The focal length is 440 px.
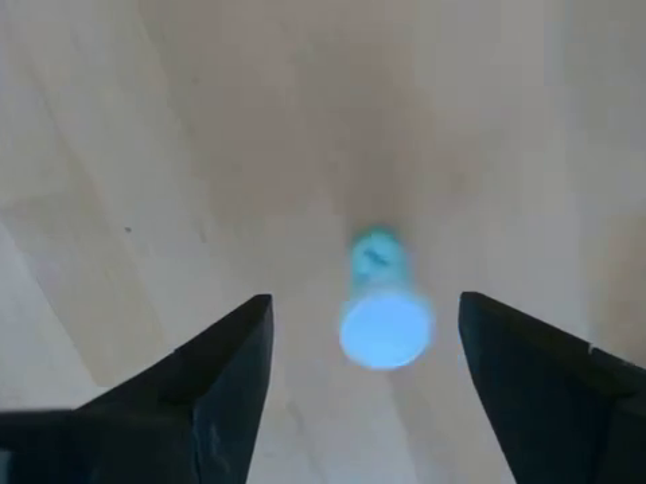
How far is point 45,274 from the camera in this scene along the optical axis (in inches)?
7.95

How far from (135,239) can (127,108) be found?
56 mm

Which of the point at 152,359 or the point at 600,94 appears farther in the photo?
the point at 152,359

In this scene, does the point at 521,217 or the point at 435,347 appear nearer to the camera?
the point at 521,217

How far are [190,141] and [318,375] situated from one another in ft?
0.396

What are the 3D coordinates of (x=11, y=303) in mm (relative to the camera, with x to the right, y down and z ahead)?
(-150, 29, 209)

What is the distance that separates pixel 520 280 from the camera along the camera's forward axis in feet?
0.603

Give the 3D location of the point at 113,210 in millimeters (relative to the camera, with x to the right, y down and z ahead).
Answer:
(-90, -14, 188)

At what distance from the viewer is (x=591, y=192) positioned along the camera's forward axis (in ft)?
0.552

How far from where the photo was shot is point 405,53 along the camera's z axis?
157 mm

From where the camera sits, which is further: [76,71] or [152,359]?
[152,359]

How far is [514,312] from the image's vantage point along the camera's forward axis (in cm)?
9.1

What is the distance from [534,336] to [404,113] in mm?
108

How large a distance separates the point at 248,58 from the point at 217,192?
5.4 centimetres

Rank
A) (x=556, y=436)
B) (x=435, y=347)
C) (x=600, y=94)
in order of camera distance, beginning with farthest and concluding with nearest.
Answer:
1. (x=435, y=347)
2. (x=600, y=94)
3. (x=556, y=436)

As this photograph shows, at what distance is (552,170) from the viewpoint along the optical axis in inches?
6.56

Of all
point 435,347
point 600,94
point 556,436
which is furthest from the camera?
point 435,347

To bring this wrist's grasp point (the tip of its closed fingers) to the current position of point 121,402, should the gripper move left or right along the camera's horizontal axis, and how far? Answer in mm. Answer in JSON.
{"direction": "left", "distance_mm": 38}

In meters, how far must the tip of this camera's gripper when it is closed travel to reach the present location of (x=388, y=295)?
0.022

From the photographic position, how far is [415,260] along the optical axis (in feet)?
0.605

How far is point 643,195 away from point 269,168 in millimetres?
147

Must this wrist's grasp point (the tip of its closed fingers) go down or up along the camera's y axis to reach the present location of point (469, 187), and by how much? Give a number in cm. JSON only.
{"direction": "up", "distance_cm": 3.9}

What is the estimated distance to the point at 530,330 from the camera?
8.2cm

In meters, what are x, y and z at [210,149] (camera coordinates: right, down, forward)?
(-0.045, -0.037, 0.175)

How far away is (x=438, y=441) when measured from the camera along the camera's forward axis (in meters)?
0.217

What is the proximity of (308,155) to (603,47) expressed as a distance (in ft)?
0.368

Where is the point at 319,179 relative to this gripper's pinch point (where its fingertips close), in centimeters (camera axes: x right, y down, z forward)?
(-1.3, -4.2, 6.6)
